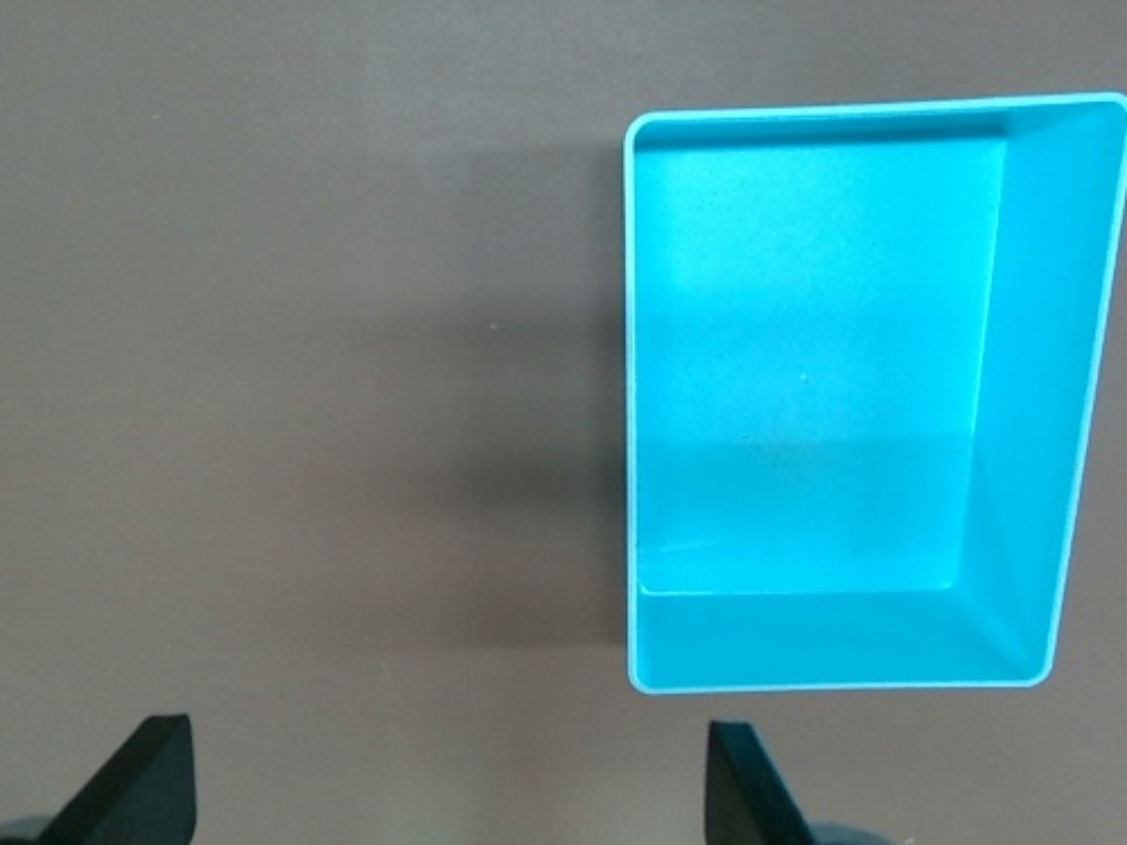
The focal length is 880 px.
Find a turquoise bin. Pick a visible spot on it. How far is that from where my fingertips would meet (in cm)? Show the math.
Where the fingertips would meet: at (458, 744), depth ~ 16.4 cm
Turquoise bin: at (868, 288), depth ~ 53.4 cm
Forward = object depth - fingertip depth = 53.4 - 16.4 = 37.0 cm
Right of the fingertips ~ 22.7 cm
Down from the fingertips ~ -14.4 cm
Distance = sqrt(forward**2 + right**2 + down**2) = sqrt(37.0**2 + 22.7**2 + (-14.4)**2) = 45.7 cm
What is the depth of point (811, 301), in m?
0.538
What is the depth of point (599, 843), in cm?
66.3
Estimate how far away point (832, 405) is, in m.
0.556
